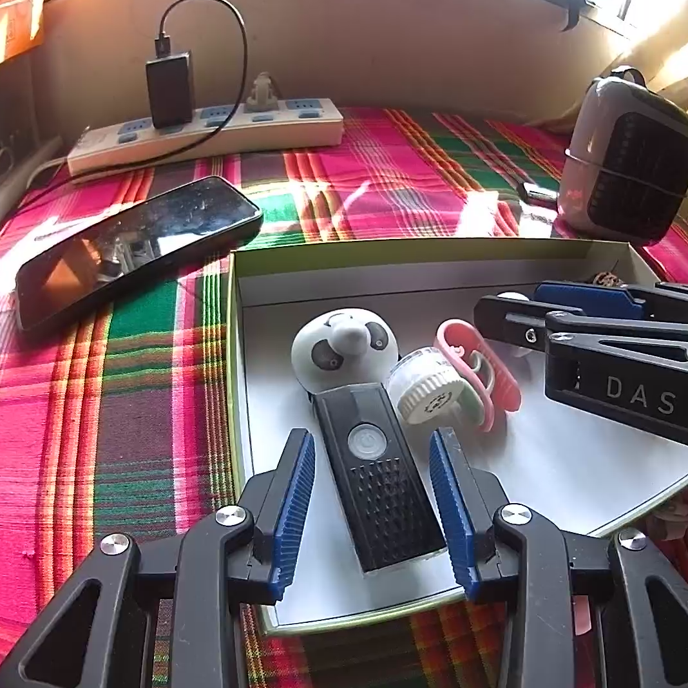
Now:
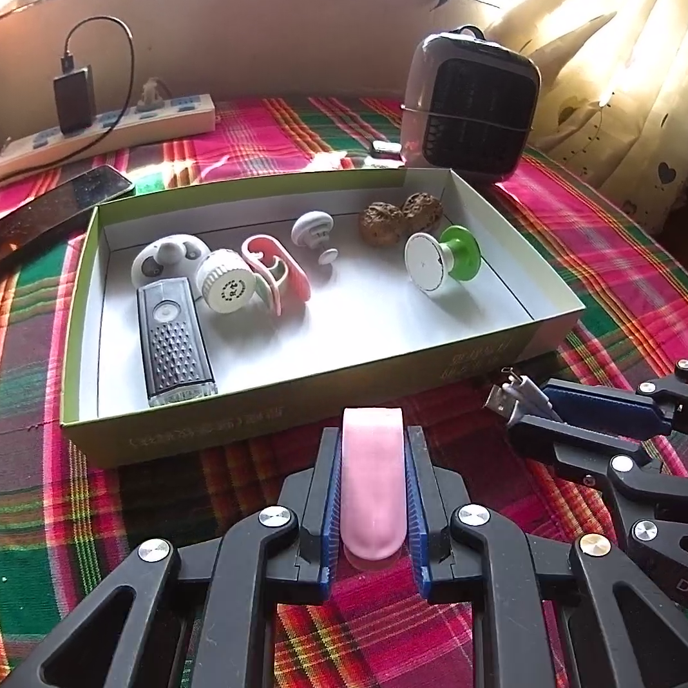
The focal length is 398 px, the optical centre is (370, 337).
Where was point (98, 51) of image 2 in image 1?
[194, 36]
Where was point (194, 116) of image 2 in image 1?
[319, 126]
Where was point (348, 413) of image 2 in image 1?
hidden
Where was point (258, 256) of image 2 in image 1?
[459, 352]
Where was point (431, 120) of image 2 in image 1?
[602, 176]
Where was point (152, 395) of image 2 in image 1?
[369, 569]
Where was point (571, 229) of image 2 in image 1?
out of view
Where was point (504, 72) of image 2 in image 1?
[672, 131]
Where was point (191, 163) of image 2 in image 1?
[324, 186]
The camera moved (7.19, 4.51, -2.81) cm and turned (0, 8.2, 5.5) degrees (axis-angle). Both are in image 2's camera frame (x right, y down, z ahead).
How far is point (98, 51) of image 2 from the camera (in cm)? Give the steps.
In image 1: (194, 36)
Lens distortion: too large to triangulate
Depth by eye ~ 32.0 cm
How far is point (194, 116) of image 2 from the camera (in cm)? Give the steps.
In image 1: (319, 126)
Lens distortion: too large to triangulate
Depth by eye ~ 32.5 cm
